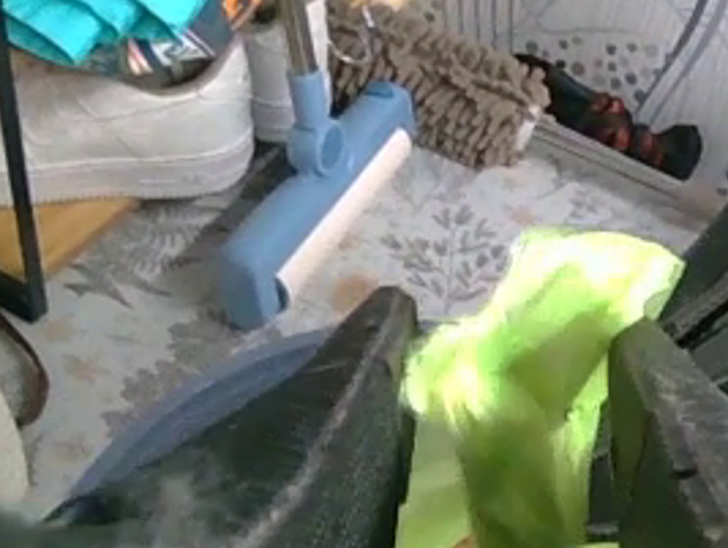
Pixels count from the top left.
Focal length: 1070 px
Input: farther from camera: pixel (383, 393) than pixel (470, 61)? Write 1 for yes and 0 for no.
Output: 0
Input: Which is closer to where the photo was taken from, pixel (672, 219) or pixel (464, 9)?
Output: Pixel (672, 219).
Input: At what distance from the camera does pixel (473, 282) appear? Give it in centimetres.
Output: 80.1 centimetres.
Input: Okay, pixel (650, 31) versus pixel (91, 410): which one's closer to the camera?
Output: Pixel (91, 410).
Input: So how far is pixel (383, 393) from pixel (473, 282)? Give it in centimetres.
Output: 68.0 centimetres.
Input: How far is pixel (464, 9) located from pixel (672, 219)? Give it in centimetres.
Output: 29.7 centimetres.
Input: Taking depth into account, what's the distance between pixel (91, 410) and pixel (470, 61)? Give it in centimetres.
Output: 40.4 centimetres.
